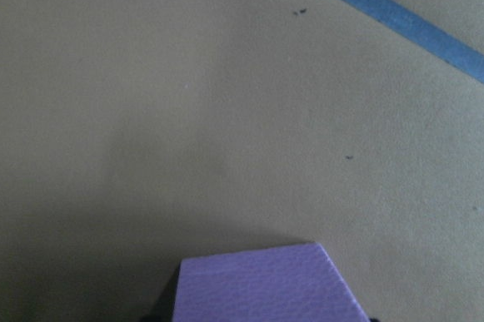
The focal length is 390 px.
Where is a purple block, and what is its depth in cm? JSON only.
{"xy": [290, 284], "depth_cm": 13.4}
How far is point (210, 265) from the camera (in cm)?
15.7
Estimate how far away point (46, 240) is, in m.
0.17
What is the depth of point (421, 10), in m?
0.16
